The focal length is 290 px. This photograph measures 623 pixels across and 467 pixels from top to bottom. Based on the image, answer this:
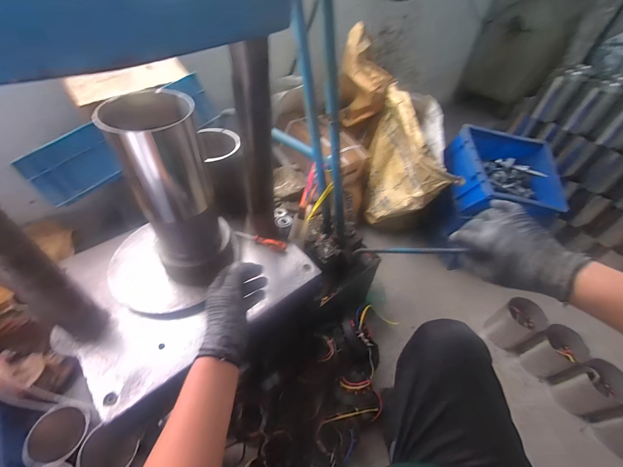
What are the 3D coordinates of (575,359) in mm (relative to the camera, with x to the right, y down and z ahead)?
(867, 414, 961)

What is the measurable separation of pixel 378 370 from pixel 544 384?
55.7cm

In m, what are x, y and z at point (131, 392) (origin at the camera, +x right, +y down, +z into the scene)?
(-0.296, 0.262, 0.481)

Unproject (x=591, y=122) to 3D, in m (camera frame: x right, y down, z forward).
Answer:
(1.144, -0.455, 1.194)

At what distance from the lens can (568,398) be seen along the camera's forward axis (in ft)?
3.09

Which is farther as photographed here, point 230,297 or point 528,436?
point 528,436

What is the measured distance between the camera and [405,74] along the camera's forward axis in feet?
5.92

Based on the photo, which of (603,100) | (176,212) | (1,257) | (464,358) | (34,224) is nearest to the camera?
(1,257)

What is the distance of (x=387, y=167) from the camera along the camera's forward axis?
1.22 meters

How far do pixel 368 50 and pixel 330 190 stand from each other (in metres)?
0.64

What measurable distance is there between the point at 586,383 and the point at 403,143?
3.118 feet

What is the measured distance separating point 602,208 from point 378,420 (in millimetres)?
1274

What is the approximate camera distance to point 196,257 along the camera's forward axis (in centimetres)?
55.2

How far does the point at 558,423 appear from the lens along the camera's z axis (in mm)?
949

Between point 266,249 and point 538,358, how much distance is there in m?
0.98

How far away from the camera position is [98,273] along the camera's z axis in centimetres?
62.6

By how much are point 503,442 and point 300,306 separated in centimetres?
54.5

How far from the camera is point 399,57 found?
1.71 m

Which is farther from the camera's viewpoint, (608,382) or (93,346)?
(608,382)

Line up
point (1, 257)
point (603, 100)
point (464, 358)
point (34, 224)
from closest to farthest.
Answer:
point (1, 257) → point (464, 358) → point (34, 224) → point (603, 100)

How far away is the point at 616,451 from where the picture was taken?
34.74 inches

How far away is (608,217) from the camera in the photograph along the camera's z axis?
1.23 m

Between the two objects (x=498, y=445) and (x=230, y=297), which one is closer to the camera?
(x=230, y=297)
